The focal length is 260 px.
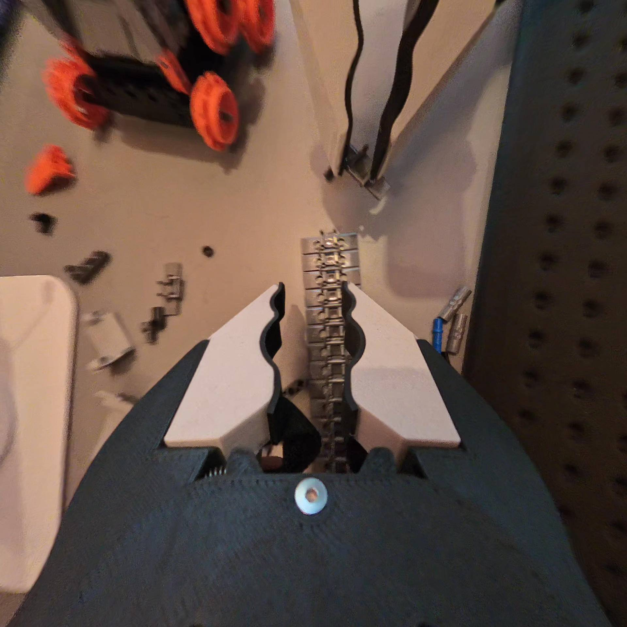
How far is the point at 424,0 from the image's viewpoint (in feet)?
0.289

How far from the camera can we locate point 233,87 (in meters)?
0.201

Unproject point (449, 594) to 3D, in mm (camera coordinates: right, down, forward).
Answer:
(20, 41, 39)

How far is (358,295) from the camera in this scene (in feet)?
0.390

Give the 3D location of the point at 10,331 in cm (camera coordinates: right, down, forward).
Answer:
(-23.6, 1.4, 20.5)

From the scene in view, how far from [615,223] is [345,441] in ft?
0.635

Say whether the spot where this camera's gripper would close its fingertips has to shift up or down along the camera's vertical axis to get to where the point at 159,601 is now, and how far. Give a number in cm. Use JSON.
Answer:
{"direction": "down", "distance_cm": 5.7}

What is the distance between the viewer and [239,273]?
0.188 metres

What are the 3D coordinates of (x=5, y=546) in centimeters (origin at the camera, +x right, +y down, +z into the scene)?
(-22.4, 16.9, 19.1)

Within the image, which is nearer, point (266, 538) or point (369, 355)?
point (266, 538)

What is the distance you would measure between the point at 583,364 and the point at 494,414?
4.61 inches

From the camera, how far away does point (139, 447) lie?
0.200ft

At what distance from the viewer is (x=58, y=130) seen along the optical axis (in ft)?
0.717

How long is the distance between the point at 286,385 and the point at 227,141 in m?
0.172

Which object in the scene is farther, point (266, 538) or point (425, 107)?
point (425, 107)

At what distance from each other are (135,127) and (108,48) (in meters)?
0.056

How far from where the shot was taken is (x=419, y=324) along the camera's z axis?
0.169 metres

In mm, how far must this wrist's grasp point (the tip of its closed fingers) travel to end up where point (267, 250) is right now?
56

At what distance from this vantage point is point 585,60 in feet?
0.489

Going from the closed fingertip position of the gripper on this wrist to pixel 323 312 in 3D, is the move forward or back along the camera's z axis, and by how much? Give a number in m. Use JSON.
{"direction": "forward", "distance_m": 0.024}

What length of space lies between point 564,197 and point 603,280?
50 millimetres

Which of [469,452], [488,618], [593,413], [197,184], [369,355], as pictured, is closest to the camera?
[488,618]

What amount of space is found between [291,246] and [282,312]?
0.242ft

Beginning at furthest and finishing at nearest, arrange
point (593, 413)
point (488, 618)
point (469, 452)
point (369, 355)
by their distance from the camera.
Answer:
1. point (593, 413)
2. point (369, 355)
3. point (469, 452)
4. point (488, 618)

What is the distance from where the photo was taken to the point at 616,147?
0.471ft

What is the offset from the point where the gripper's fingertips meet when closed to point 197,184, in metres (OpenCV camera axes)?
(-0.088, -0.081, 0.047)

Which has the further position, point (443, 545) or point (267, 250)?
point (267, 250)
